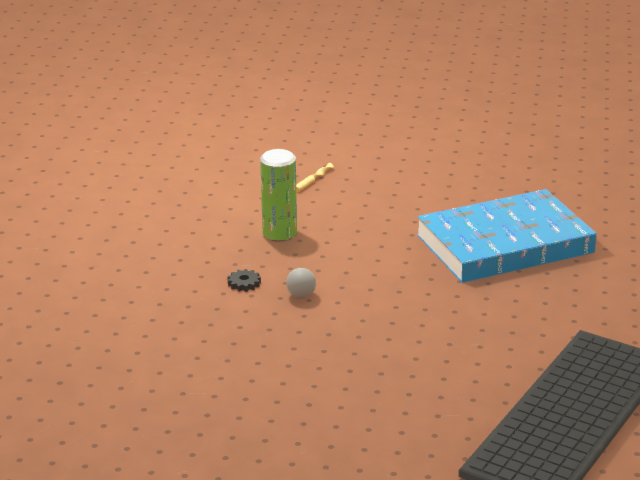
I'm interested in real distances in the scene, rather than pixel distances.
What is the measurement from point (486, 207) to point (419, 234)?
11.1cm

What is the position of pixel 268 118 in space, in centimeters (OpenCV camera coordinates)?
(-9.0, -21.2, 279.7)

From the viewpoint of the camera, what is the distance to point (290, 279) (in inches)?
89.07

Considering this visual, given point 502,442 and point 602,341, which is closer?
point 502,442

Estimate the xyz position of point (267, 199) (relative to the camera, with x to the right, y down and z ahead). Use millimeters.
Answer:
(-78, -60, 2388)

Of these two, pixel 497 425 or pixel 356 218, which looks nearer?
pixel 497 425

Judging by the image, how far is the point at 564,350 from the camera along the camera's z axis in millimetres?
2136

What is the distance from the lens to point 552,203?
245.1 cm

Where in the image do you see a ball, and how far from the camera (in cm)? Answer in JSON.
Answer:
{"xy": [301, 282], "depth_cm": 225.5}

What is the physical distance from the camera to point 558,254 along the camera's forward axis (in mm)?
2361

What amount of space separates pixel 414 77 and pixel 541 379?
3.268 ft

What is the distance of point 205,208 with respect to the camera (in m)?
2.52

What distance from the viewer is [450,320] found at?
7.310ft

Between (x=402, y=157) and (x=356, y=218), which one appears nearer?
(x=356, y=218)

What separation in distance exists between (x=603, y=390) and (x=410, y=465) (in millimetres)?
287

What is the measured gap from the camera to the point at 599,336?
216.5cm

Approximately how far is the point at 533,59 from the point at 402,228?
2.293ft

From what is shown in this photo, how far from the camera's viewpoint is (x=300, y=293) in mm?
2261
